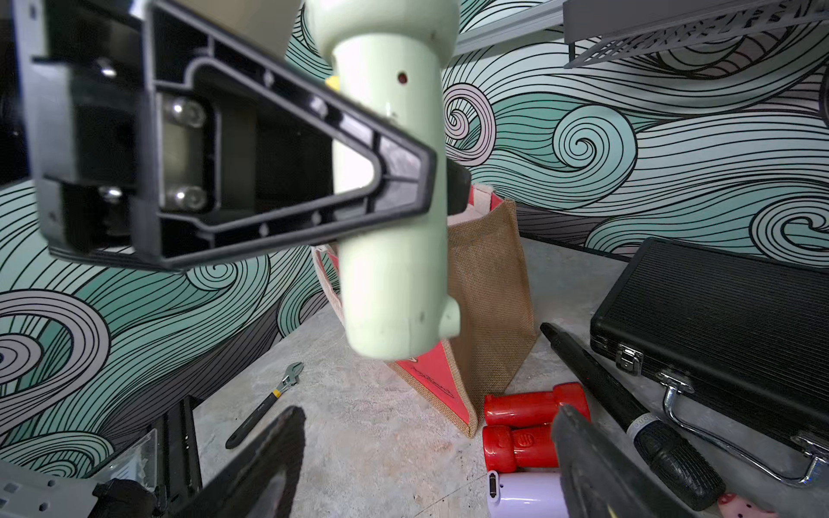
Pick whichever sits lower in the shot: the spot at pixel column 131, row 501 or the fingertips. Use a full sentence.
In the shot, the spot at pixel column 131, row 501 appears lower than the fingertips.
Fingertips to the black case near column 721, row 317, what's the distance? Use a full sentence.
From the fingertips, the distance to the black case comes to 16.8 inches.
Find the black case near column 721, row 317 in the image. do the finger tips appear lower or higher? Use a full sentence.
The finger tips are lower in the image.
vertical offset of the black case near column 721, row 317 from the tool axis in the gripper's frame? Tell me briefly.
Shift 4.9 inches down.
